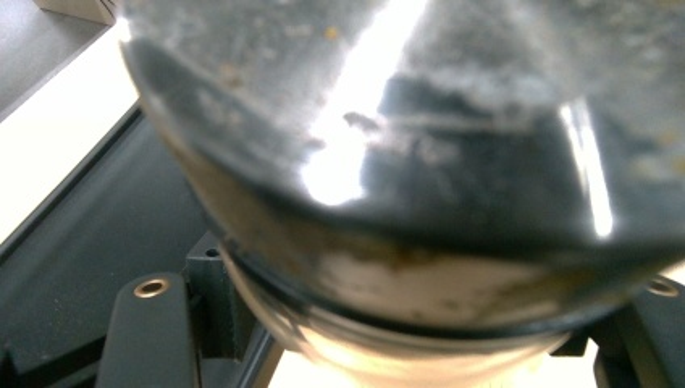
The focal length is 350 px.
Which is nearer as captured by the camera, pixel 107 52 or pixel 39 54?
pixel 107 52

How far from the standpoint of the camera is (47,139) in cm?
26.9

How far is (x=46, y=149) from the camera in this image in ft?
0.87

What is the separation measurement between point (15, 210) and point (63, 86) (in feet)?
0.40

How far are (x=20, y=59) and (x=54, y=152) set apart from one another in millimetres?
1871

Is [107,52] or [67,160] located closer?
[67,160]

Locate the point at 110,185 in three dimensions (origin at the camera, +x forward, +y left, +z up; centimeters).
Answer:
(25.4, 16.9, 0.7)

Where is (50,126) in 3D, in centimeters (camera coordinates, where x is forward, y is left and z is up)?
(27.7, 23.2, 5.4)

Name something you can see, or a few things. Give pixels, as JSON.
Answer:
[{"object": "jar", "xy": [404, 162]}]

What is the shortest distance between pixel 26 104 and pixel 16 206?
0.342ft

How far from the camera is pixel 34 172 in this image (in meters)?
0.25

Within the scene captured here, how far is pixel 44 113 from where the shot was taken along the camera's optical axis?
28.4 centimetres

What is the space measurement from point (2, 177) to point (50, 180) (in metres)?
0.04

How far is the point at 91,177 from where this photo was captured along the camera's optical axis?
258 millimetres

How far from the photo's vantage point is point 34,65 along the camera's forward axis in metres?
1.53

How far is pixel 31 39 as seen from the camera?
1630 mm

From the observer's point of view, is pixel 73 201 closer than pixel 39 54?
Yes

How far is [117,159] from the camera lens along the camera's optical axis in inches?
10.45
